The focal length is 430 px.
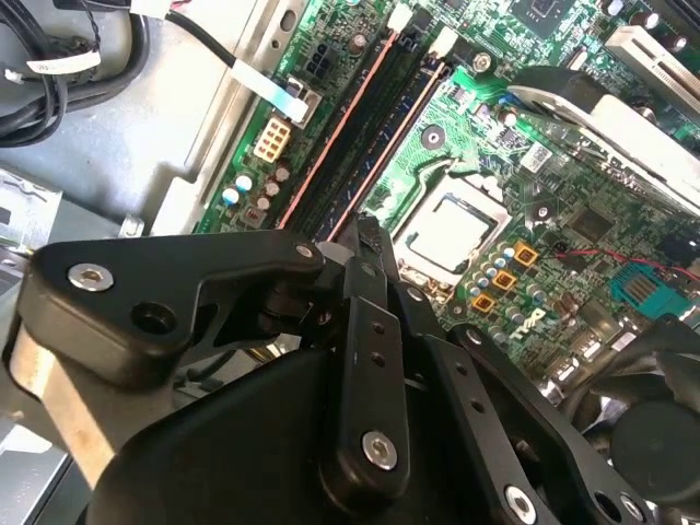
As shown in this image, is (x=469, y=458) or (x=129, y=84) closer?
(x=469, y=458)

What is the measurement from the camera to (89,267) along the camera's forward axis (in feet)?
0.23

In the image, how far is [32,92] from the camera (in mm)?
208

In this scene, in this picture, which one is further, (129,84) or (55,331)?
(129,84)

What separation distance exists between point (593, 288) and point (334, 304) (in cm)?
21.6

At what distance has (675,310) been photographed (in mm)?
227

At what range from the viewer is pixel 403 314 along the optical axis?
115 mm

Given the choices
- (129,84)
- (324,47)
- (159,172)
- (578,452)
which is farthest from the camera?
(159,172)

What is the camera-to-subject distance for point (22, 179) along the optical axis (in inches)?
6.77

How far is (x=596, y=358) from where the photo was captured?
26.5 centimetres

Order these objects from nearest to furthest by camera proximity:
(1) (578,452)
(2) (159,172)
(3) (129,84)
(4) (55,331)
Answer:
(4) (55,331) → (1) (578,452) → (3) (129,84) → (2) (159,172)

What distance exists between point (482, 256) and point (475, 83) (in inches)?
3.60

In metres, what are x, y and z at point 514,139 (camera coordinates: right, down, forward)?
(0.083, -0.061, 0.215)

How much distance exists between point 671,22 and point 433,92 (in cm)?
10.7

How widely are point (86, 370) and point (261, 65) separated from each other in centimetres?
17.7

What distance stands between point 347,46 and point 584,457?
0.18 meters

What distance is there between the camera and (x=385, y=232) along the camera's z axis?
0.521 ft

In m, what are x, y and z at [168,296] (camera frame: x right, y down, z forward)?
(-0.031, 0.006, 0.074)

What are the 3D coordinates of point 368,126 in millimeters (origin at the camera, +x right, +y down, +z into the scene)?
(9, -64, 203)

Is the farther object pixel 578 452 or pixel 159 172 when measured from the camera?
pixel 159 172

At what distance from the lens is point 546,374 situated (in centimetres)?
28.9

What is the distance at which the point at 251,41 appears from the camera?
20.3 cm

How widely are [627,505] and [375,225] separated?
0.352 feet
